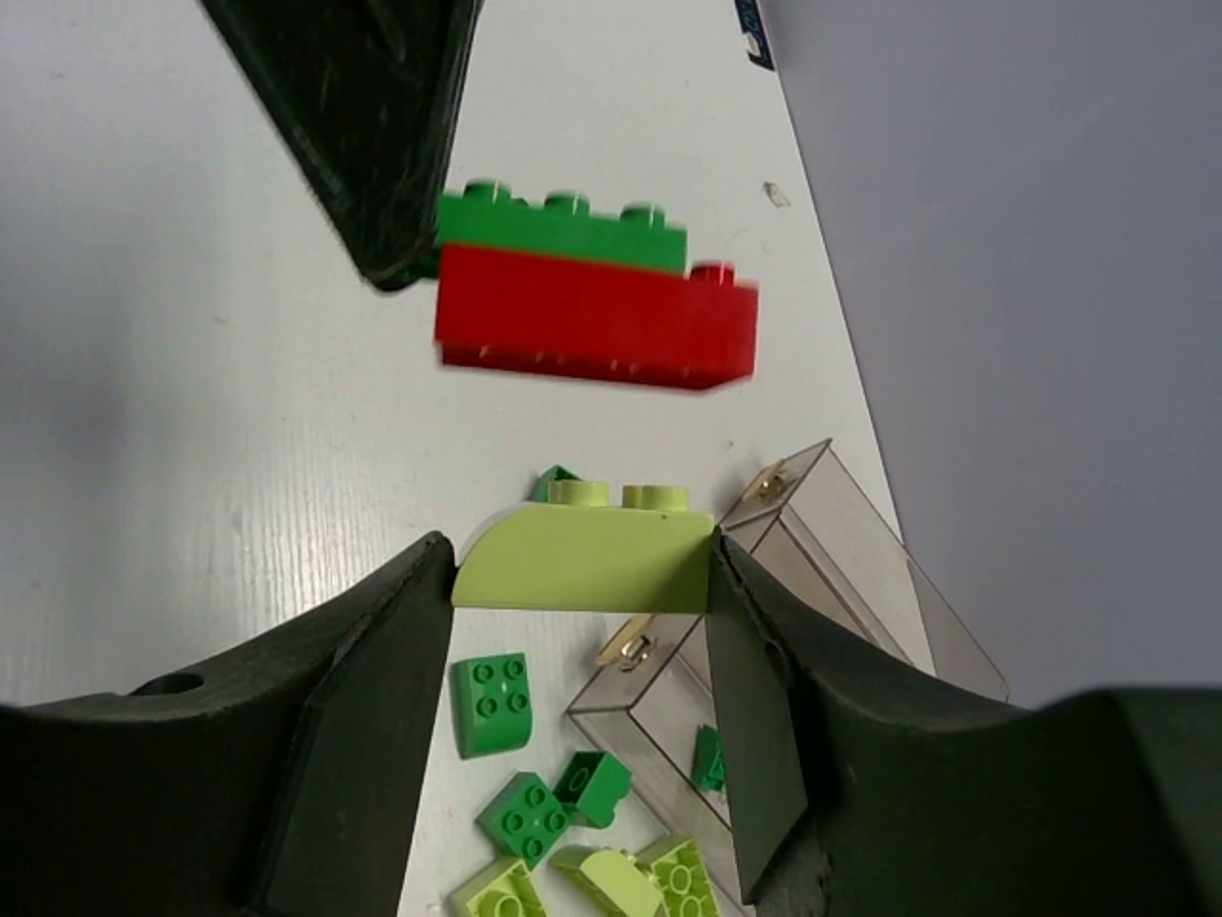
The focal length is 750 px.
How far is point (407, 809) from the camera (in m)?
0.115
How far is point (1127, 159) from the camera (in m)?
0.481
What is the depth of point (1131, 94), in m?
0.480
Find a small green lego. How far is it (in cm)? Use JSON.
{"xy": [489, 686], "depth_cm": 36.8}
